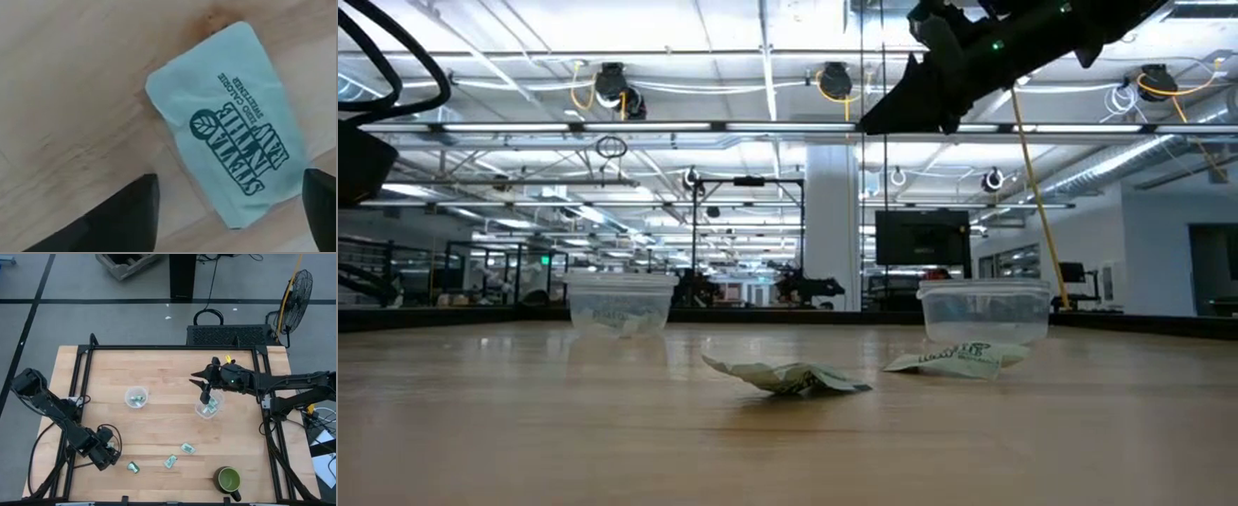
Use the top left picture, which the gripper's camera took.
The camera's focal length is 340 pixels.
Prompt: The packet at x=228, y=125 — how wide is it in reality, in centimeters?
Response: 3.3 cm or so.

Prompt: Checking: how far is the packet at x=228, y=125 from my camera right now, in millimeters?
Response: Approximately 94 mm.

